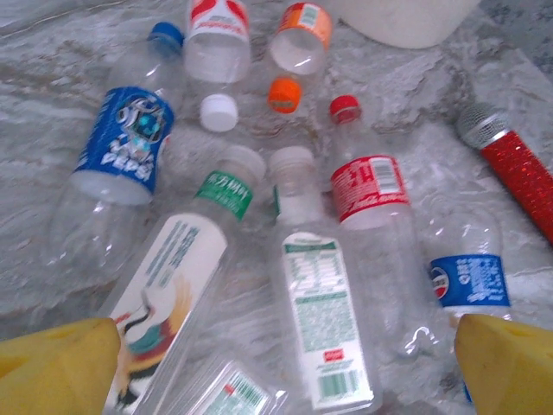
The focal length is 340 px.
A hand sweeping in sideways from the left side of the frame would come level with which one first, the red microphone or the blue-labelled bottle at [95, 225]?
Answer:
The blue-labelled bottle.
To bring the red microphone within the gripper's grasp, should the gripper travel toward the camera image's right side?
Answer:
Yes.
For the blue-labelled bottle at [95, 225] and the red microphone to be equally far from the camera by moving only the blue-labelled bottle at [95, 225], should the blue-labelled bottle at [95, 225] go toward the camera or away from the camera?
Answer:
Away from the camera.
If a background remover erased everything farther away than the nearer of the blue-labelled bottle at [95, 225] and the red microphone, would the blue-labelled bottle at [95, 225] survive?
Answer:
Yes.
